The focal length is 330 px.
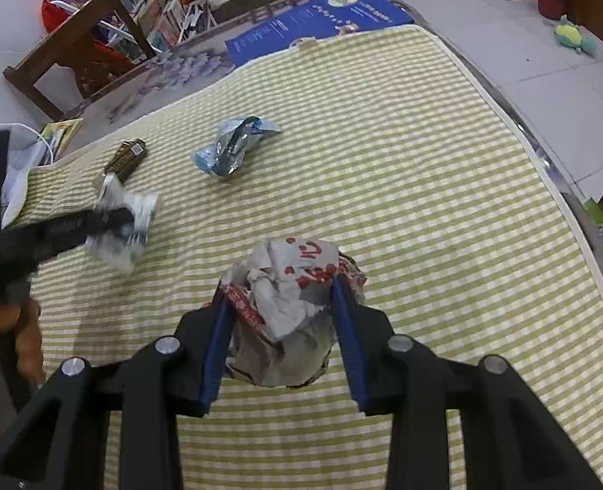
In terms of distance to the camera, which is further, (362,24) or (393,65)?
(362,24)

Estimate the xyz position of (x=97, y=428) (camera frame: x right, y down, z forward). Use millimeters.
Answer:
(-48, 48, 59)

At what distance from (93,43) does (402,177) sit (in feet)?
3.12

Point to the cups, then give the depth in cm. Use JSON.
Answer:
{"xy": [139, 216], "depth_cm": 25.6}

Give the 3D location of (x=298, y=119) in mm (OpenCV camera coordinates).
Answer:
(-2, -128, 316)

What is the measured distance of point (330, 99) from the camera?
0.32 metres

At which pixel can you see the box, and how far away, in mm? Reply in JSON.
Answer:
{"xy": [125, 157], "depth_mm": 350}

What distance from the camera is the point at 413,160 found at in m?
0.26

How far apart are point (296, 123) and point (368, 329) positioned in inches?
10.61

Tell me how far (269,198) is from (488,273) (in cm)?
18.9

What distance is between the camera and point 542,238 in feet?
0.63

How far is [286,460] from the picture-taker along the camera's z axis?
0.18m

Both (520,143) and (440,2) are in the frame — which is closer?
(520,143)

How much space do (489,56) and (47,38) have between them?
6.135ft

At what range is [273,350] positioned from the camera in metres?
0.10

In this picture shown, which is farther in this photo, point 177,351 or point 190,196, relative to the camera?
point 190,196

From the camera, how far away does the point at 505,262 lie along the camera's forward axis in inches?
7.75

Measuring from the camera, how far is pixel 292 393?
20.5 centimetres

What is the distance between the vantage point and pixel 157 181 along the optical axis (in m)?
0.34

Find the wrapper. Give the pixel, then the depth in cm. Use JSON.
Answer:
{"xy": [234, 145], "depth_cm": 28.7}
